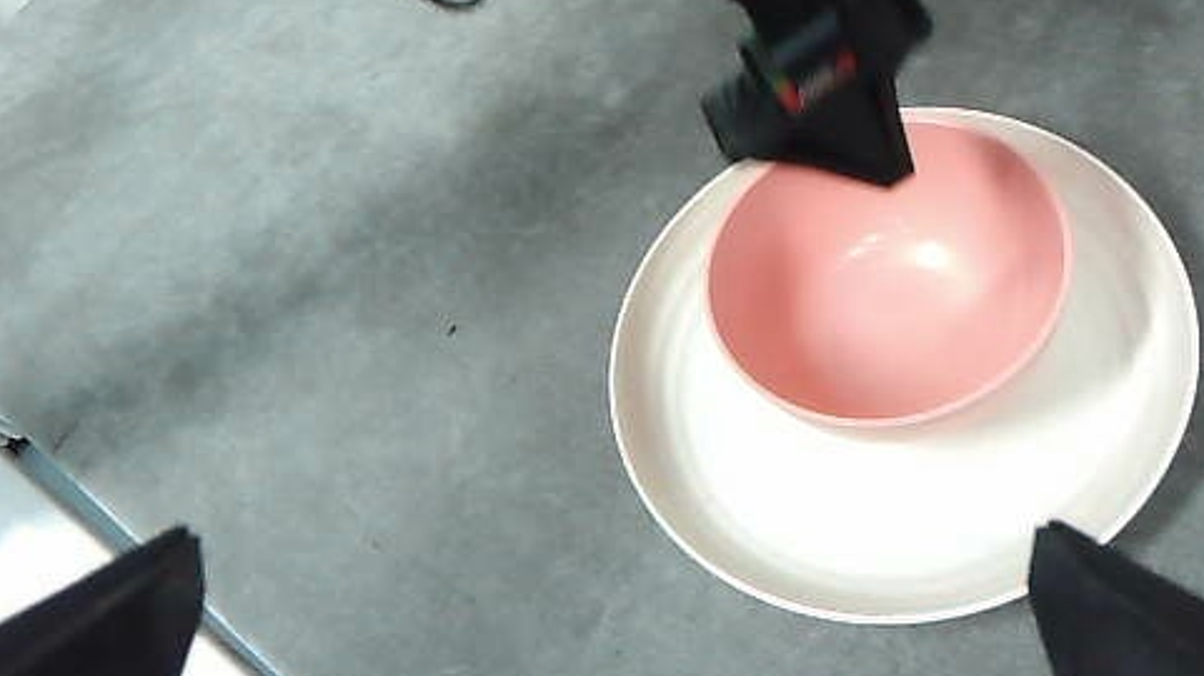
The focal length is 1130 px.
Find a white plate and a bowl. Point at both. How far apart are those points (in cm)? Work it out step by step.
White plate: pixel (904, 524), depth: about 38.4 cm
Bowl: pixel (877, 306), depth: about 42.5 cm
Difference in the image plane: about 7.3 cm
Depth difference = 42.5 - 38.4 = 4.1 cm
Total distance = sqrt(difference in the image plane^2 + depth difference^2) = sqrt(7.3^2 + 4.1^2) = 8.4 cm
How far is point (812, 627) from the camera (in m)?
0.38
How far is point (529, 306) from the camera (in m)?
0.49
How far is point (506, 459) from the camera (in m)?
0.46
